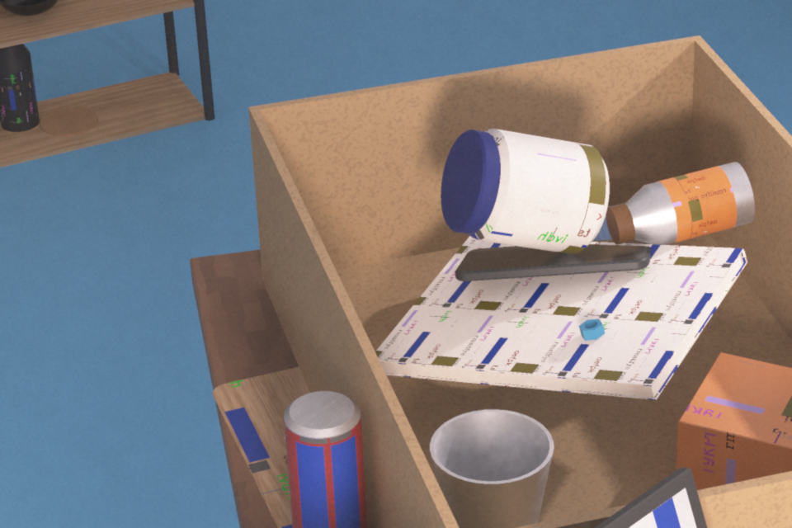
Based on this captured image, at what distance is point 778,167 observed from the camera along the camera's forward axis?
1.740m

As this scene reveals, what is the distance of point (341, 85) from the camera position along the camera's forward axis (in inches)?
141.53

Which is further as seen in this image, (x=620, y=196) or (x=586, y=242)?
(x=620, y=196)

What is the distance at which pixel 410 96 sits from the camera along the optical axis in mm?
1826

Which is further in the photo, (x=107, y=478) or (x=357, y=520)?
(x=107, y=478)

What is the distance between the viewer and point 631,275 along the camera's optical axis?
1.656 meters

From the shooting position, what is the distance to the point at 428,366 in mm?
1642

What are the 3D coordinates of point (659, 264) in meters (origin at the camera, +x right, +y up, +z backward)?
(0.201, 0.000, -1.657)

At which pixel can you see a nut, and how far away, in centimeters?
[591,329], 159.3 centimeters

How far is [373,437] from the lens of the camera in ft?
4.939

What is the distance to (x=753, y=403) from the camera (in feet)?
5.208

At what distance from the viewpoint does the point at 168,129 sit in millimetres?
3485

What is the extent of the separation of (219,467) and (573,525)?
4.726 ft

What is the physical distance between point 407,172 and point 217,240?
135.2cm

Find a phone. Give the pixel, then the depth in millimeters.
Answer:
(550, 261), 1673 millimeters

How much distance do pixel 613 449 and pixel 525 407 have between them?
8.6 cm

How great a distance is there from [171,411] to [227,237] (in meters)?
0.437

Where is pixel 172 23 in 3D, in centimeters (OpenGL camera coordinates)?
(-37.1, 39.8, -359.4)

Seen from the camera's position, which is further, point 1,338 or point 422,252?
point 1,338
